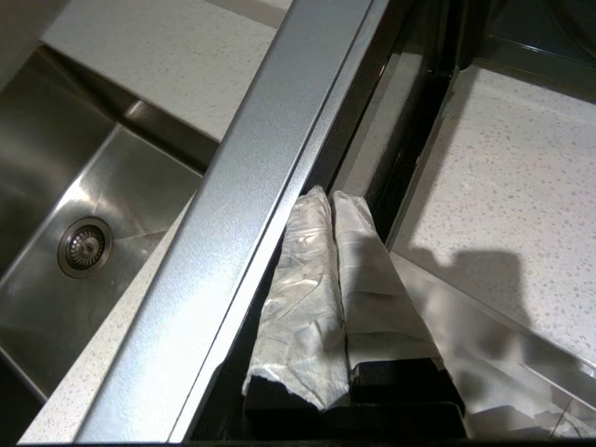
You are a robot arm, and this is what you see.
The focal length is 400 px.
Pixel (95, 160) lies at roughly 70.9 cm from the camera.
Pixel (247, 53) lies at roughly 45.2 cm from the camera.
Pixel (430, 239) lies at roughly 36.2 cm from the camera.
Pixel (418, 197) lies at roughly 37.3 cm from the camera.
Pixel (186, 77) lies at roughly 47.0 cm from the camera.
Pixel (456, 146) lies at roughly 37.5 cm from the camera.
